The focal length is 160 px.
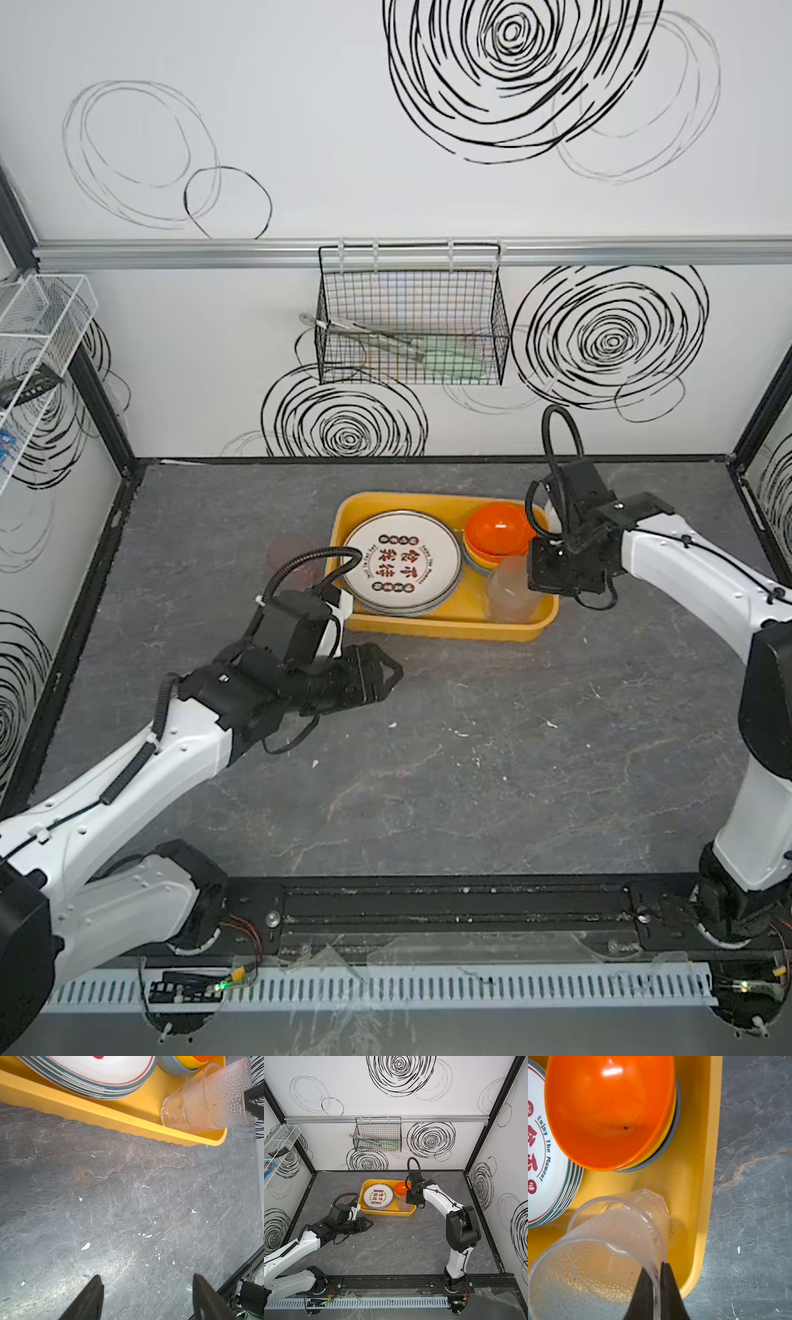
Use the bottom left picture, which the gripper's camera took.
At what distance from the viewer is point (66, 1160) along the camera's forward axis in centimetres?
19.8

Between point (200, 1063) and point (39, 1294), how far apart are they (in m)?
0.354

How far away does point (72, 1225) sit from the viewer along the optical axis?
0.199 meters

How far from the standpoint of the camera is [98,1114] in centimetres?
14.5

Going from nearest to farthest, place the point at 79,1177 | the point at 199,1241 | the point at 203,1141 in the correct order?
the point at 79,1177
the point at 203,1141
the point at 199,1241

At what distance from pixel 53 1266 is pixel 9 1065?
0.627 ft

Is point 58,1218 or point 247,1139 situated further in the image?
point 247,1139

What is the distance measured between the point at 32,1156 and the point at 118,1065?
139 millimetres

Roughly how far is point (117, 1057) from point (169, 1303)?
1.162 feet

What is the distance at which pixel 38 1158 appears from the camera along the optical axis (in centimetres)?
18.3

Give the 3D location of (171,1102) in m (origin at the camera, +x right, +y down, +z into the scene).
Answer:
(0.062, -0.124, 0.250)

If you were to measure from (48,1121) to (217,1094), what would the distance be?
0.200 m

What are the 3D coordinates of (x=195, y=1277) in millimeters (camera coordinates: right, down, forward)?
(35, 46, 87)

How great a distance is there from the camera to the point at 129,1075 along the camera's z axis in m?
0.201

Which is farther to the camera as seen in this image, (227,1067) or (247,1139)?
(247,1139)

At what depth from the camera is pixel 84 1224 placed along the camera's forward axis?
0.207 meters

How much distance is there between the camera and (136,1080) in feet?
0.655

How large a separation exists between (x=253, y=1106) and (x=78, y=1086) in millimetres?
222

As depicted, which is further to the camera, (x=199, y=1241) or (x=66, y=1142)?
(x=199, y=1241)

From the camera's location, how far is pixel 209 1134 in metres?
0.287

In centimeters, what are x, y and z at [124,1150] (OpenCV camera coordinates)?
(-1.0, -5.0, 24.1)

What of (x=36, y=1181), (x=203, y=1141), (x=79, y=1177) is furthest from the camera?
(x=203, y=1141)

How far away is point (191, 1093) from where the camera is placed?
217mm
